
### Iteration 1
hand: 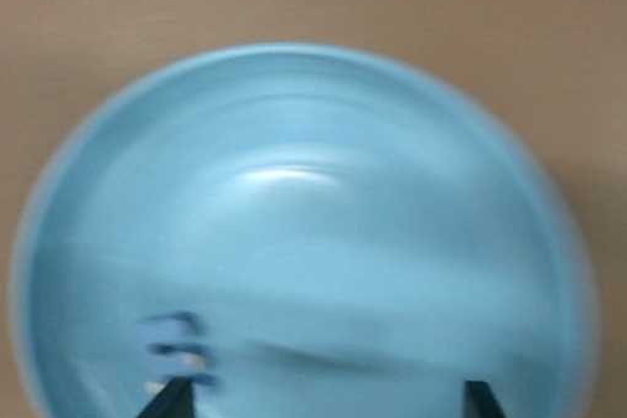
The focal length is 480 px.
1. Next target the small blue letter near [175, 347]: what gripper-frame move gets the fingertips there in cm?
left: 6.2 centimeters, then up: 1.3 centimeters, then forward: 2.6 centimeters
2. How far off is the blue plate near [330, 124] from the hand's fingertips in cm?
9.9 centimeters

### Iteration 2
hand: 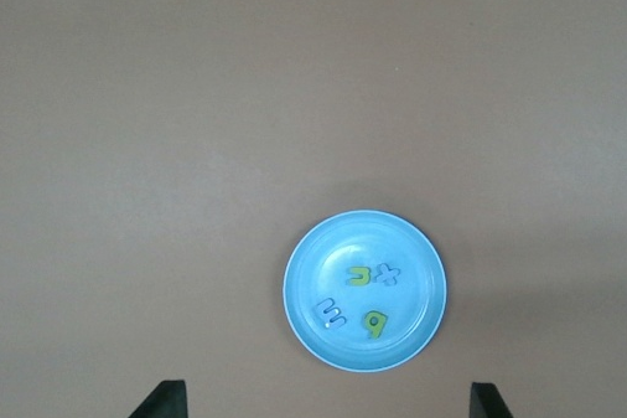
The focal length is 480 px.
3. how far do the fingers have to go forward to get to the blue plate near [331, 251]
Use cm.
44.4 centimeters
